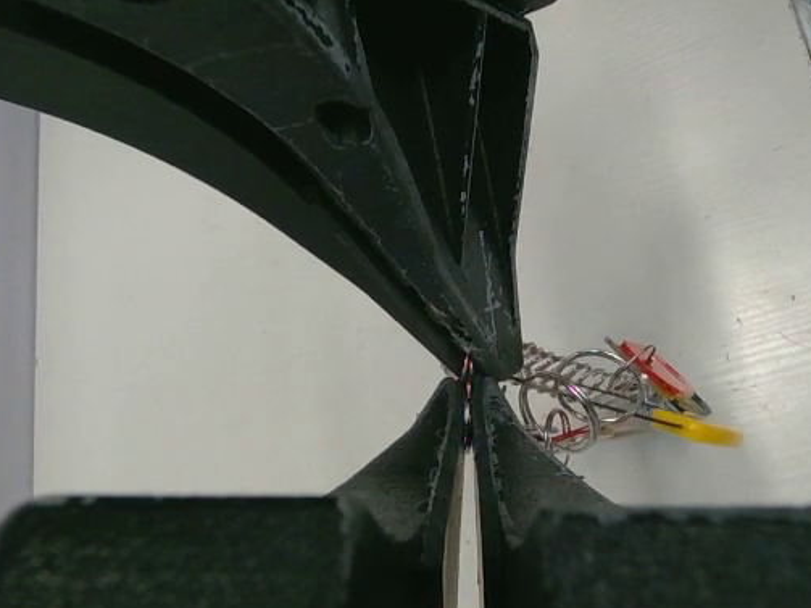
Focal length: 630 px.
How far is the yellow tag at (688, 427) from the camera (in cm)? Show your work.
Actual size: about 4.7 cm
Edge pixels: (652, 416), (741, 444)
Size in the image = sqrt((741 - 652)^2 + (444 - 416)^2) = 93 px
Distance from the camera = focal length * actual size / size in the image = 630 * 4.7 / 93 = 31.8 cm
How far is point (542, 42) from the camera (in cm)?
41.9
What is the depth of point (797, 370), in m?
0.325
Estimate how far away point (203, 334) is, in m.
0.516
